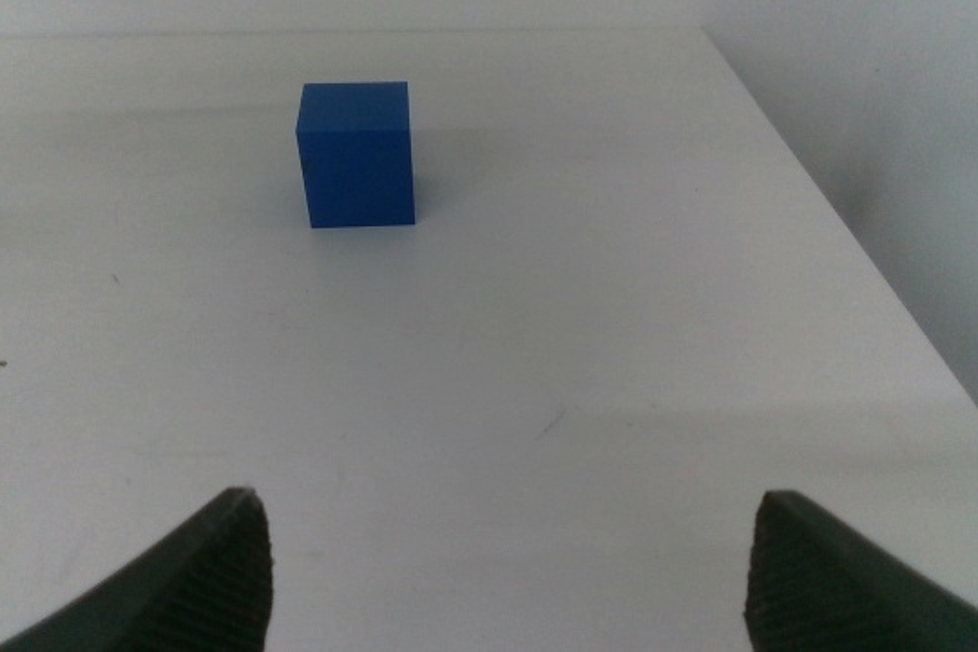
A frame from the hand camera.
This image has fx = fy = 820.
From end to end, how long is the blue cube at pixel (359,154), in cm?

About 7.0 cm, I think.

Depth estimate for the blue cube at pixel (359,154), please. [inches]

Somewhere near 14.6 in.

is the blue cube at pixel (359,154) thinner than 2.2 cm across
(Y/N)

N

